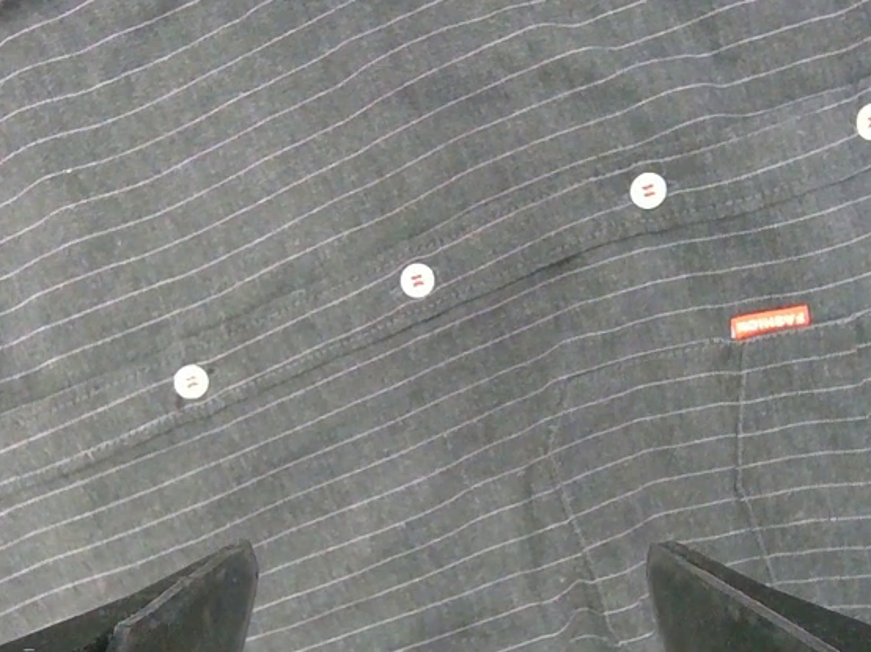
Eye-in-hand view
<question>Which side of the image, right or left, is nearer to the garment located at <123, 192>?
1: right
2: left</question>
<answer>2: left</answer>
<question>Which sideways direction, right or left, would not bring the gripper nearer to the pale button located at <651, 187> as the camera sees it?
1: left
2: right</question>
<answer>1: left</answer>
